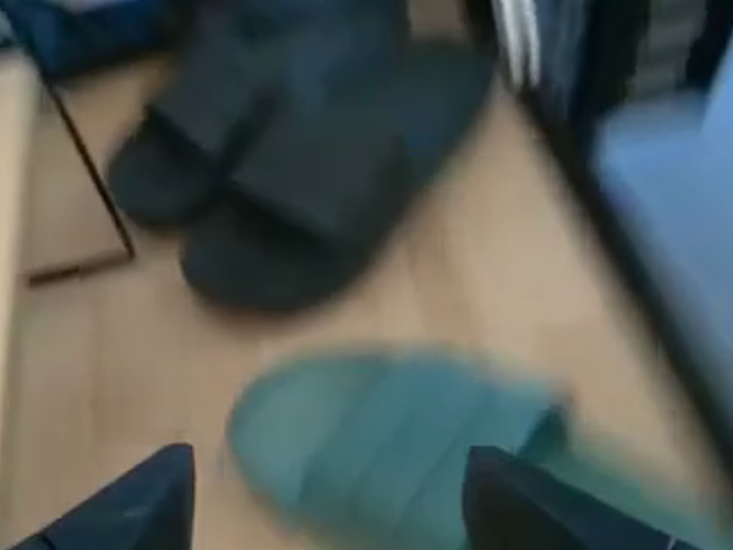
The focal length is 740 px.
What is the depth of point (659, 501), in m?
0.305
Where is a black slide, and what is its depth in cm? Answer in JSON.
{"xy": [338, 166], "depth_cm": 38.4}
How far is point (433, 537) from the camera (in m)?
0.273
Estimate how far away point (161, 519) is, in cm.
8.0
